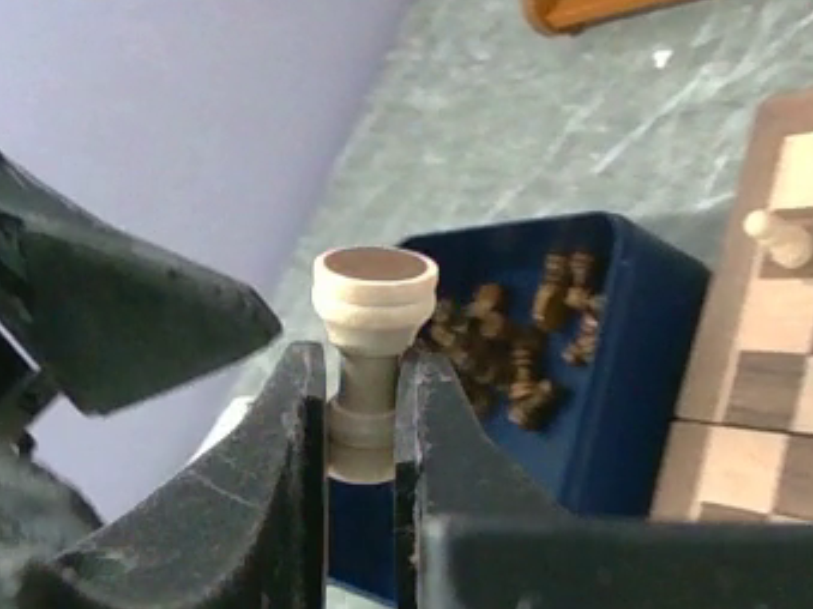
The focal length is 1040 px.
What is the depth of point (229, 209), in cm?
80.8
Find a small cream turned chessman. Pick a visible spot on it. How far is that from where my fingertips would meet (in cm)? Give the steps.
Where the fingertips would meet: pixel (381, 378), depth ≈ 14.9 cm
Small cream turned chessman: pixel (370, 281), depth ≈ 13.9 cm
Ahead = object depth − fingertip depth = 13.9 − 14.9 = -1.0 cm
Right of the fingertips ≈ -0.1 cm
Down from the fingertips ≈ -1.4 cm
Total distance = √(ahead² + right² + down²) = √((-1.0)² + (-0.1)² + (-1.4)²) = 1.7 cm
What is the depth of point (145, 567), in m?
0.075
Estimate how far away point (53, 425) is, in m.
0.773
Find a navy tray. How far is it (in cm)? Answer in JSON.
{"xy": [591, 456], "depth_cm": 40.3}
